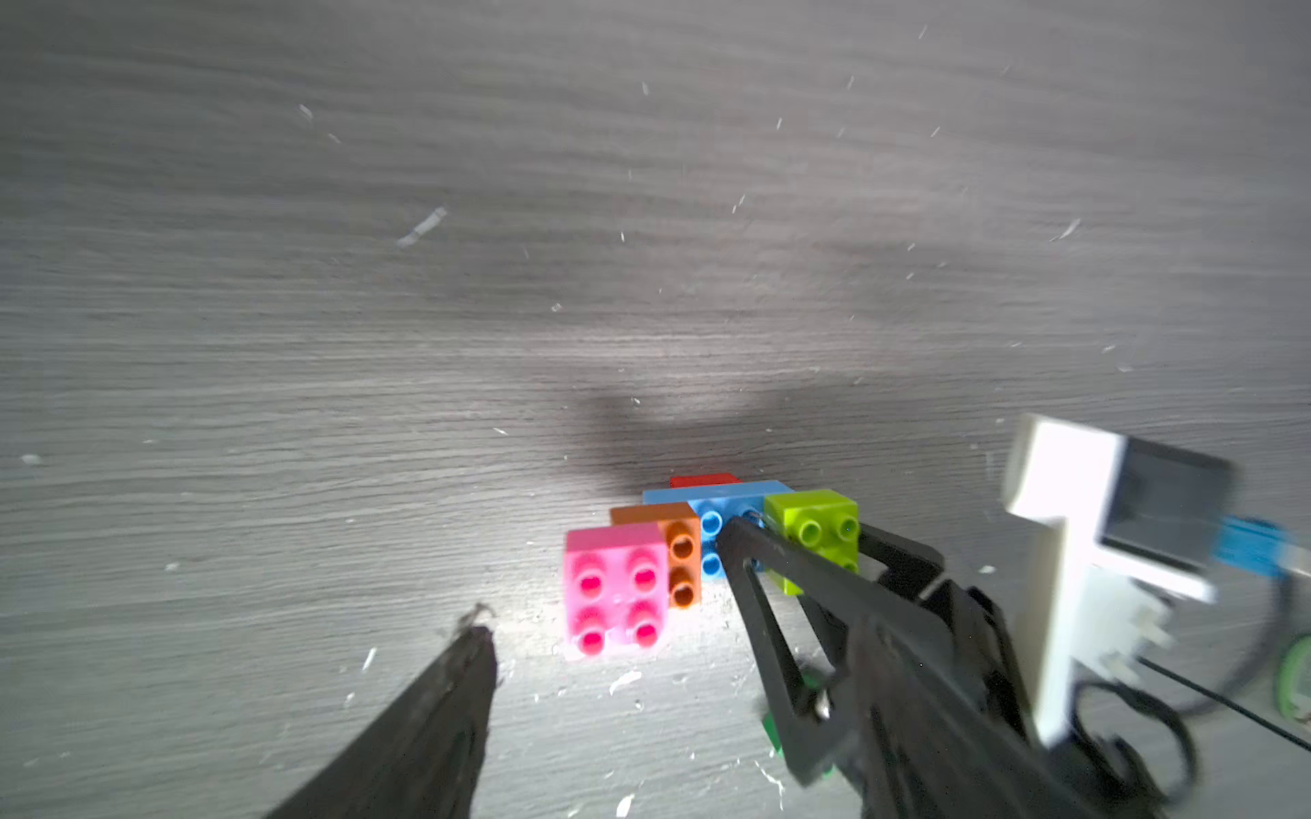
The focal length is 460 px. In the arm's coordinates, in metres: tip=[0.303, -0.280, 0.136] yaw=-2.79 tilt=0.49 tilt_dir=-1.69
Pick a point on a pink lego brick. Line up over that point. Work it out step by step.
Pink lego brick: pixel (616, 558)
Spot straight below the gripper: (632, 563)
Offset right in the picture ≈ -0.005 m
Offset up in the picture ≈ 0.002 m
Picture right, in the arm's axes = (cos(yaw), sin(yaw)) = (cos(-2.79), sin(-2.79)) = (-0.939, -0.344)
Picture up, in the arm's axes = (-sin(yaw), cos(yaw)) = (0.344, -0.939)
Move = offset right · picture right + offset up · picture up = -0.005 · (-0.939, -0.344) + 0.002 · (0.344, -0.939) = (0.005, 0.000) m
New position = tip + move = (0.303, -0.280) + (0.005, 0.000) = (0.308, -0.280) m
Distance to move = √(0.005² + 0.000²) = 0.005 m
Already lined up (within 0.02 m)? 0.005 < 0.02, so yes
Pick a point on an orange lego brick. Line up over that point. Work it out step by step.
Orange lego brick: pixel (680, 524)
Spot straight below the gripper: (632, 563)
Offset right in the picture ≈ 0.019 m
Offset up in the picture ≈ 0.006 m
Picture right, in the arm's axes = (cos(yaw), sin(yaw)) = (cos(-2.79), sin(-2.79)) = (-0.939, -0.344)
Picture up, in the arm's axes = (-sin(yaw), cos(yaw)) = (0.344, -0.939)
Move = offset right · picture right + offset up · picture up = 0.019 · (-0.939, -0.344) + 0.006 · (0.344, -0.939) = (-0.016, -0.012) m
New position = tip + move = (0.303, -0.280) + (-0.016, -0.012) = (0.287, -0.292) m
Distance to move = √((-0.016)² + (-0.012)²) = 0.02000 m
Already lined up (within 0.02 m)? 0.02000 ≥ 0.02, so no
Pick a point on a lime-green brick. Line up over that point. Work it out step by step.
Lime-green brick: pixel (816, 519)
Spot straight below the gripper: (632, 563)
Offset right in the picture ≈ 0.072 m
Offset up in the picture ≈ 0.004 m
Picture right, in the arm's axes = (cos(yaw), sin(yaw)) = (cos(-2.79), sin(-2.79)) = (-0.939, -0.344)
Picture up, in the arm's axes = (-sin(yaw), cos(yaw)) = (0.344, -0.939)
Move = offset right · picture right + offset up · picture up = 0.072 · (-0.939, -0.344) + 0.004 · (0.344, -0.939) = (-0.066, -0.029) m
New position = tip + move = (0.303, -0.280) + (-0.066, -0.029) = (0.237, -0.309) m
Distance to move = √((-0.066)² + (-0.029)²) = 0.072 m
Already lined up (within 0.02 m)? 0.072 ≥ 0.02, so no
